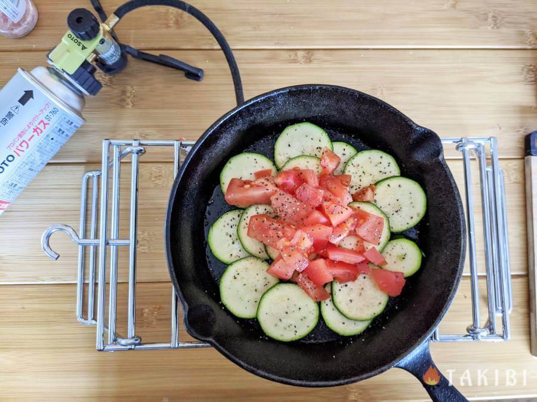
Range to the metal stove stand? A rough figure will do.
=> Approximately 44 cm.
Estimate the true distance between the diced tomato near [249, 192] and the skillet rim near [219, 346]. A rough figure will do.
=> Approximately 11 cm.
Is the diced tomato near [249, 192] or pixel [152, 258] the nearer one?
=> The diced tomato near [249, 192].
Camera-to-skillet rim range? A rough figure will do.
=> Approximately 38 cm.
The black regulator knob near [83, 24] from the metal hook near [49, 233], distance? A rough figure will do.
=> Approximately 15 cm.
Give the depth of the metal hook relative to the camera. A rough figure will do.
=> Approximately 41 cm.
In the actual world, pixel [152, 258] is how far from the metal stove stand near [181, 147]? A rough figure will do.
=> Approximately 11 cm.
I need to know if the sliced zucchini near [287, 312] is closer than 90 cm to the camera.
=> Yes.
